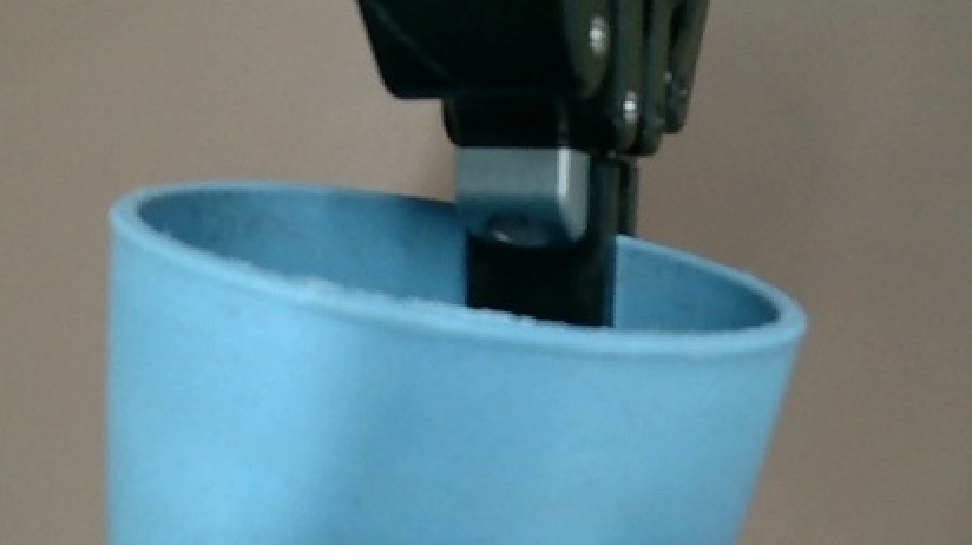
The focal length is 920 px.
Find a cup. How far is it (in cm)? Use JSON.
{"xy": [425, 532], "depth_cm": 8.7}
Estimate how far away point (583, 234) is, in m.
0.14
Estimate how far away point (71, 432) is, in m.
0.52
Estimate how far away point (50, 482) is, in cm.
51.5
